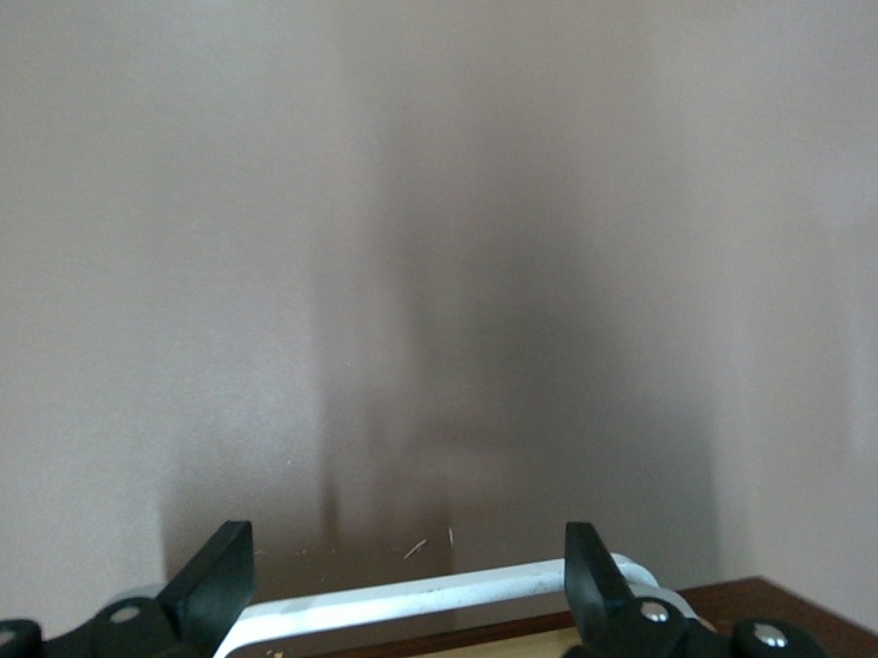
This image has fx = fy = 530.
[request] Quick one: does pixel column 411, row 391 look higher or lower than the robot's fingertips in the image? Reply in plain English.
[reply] In the image, pixel column 411, row 391 appears higher than the robot's fingertips.
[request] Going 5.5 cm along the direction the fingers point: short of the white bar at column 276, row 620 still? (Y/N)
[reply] N
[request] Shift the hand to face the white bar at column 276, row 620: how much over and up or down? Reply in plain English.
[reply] Lining up the fingers on the white bar at column 276, row 620 means moving them 5.2 cm left and 4.8 cm down.
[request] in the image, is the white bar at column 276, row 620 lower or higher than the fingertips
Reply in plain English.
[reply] The white bar at column 276, row 620 is lower in the image.
